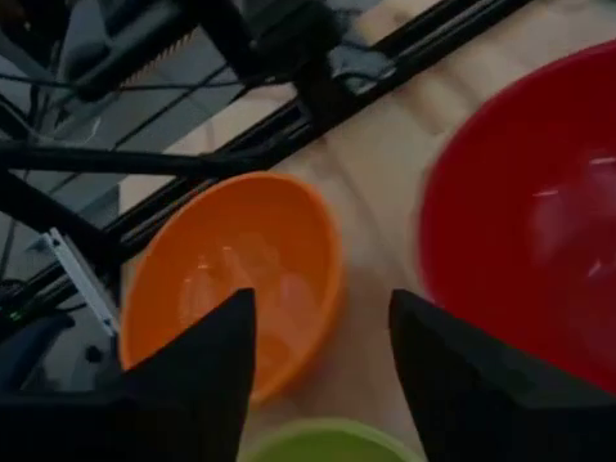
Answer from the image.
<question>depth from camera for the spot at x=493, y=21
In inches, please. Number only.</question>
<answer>19.6</answer>
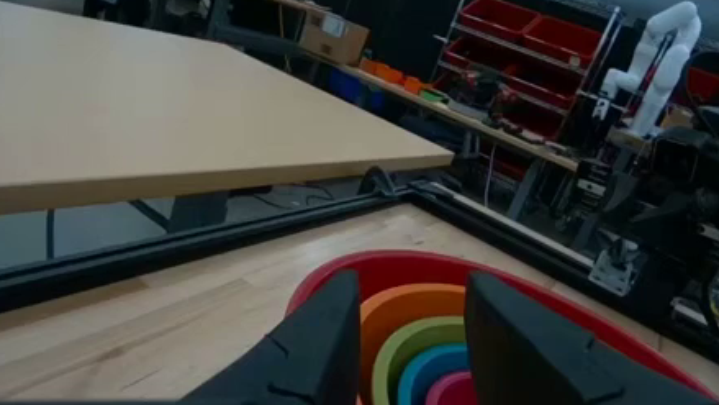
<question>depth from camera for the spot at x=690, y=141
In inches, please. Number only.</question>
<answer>20.5</answer>
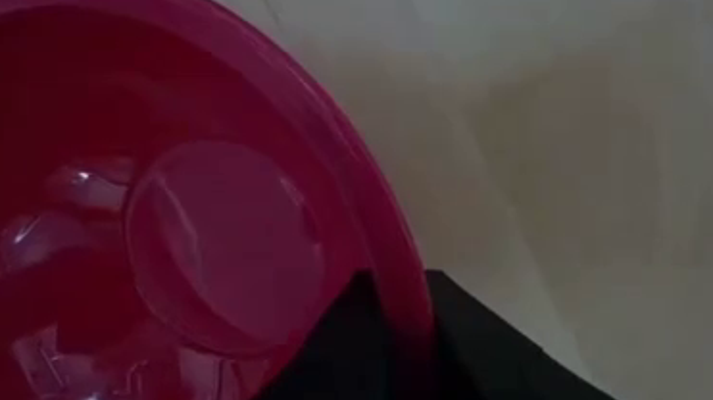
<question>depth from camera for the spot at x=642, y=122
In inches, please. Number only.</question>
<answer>5.3</answer>
